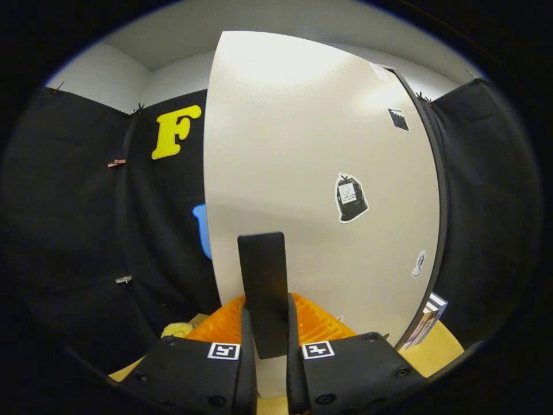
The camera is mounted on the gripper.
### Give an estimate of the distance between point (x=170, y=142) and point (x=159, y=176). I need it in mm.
That's roughly 200mm.

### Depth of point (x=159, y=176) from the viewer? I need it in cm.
I'd estimate 79cm.

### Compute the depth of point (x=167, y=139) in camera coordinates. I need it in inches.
The camera is 31in from point (x=167, y=139).

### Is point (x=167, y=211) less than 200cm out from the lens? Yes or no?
Yes

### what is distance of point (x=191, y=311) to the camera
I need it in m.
Point (x=191, y=311) sits about 0.75m away.

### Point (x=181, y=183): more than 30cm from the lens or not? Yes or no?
Yes

